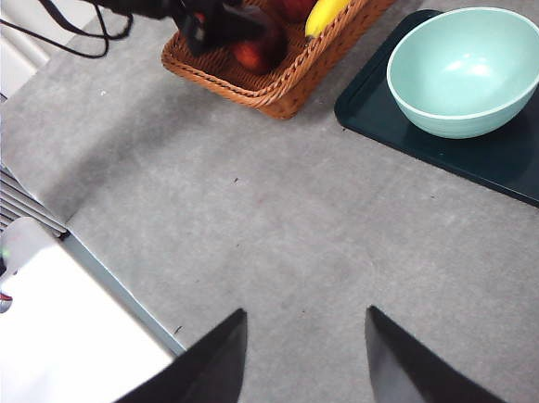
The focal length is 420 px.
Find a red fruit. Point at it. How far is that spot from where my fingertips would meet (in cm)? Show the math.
Where the fingertips would meet: pixel (307, 321), depth ≈ 12.3 cm
Red fruit: pixel (261, 55), depth ≈ 45.9 cm
Ahead = object depth − fingertip depth = 45.9 − 12.3 = 33.6 cm
Right of the fingertips ≈ -4.8 cm
Down from the fingertips ≈ -21.2 cm
Distance = √(ahead² + right² + down²) = √(33.6² + (-4.8)² + (-21.2)²) = 40.0 cm
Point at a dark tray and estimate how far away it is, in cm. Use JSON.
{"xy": [536, 159], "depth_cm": 33.5}
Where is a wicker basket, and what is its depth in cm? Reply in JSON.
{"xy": [279, 92], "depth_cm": 39.0}
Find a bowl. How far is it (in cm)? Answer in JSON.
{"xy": [465, 71], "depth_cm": 38.7}
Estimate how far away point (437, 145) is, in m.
0.372
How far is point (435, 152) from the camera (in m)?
0.368
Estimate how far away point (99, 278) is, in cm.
43.9
